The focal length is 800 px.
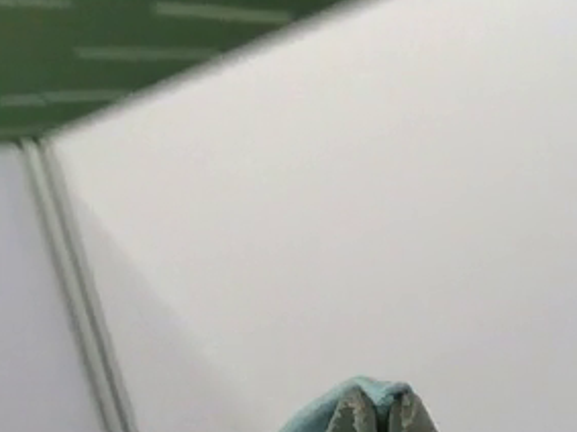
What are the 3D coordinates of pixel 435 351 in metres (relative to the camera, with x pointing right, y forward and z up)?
(0.130, 0.690, -0.119)

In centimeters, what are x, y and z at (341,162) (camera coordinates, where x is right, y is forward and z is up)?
(4.9, 72.5, 4.7)

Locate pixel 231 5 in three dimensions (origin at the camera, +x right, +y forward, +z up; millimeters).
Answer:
(-173, 2686, 667)

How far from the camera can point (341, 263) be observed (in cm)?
74.4

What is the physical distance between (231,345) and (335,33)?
0.347m

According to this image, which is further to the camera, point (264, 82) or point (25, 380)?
point (25, 380)

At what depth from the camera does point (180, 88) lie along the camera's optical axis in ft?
2.778

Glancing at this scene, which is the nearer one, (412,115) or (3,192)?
(412,115)

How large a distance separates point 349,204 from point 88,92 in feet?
6.177

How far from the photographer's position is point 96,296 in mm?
1003

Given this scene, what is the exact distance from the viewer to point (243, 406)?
34.11 inches

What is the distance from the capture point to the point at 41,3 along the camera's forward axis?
236.6 centimetres

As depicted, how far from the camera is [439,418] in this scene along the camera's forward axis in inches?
27.46

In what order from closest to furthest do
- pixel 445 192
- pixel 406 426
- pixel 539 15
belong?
pixel 406 426, pixel 539 15, pixel 445 192

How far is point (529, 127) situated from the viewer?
0.603 m

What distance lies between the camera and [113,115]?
926mm

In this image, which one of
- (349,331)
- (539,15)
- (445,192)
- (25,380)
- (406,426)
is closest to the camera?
(406,426)

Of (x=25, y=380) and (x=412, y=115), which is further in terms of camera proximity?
(x=25, y=380)

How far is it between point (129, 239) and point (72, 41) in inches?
63.60

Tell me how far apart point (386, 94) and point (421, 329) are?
0.671 feet

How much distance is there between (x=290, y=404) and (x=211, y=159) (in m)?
0.263

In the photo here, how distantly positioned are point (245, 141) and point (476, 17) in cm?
27.1

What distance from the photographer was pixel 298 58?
2.424 feet
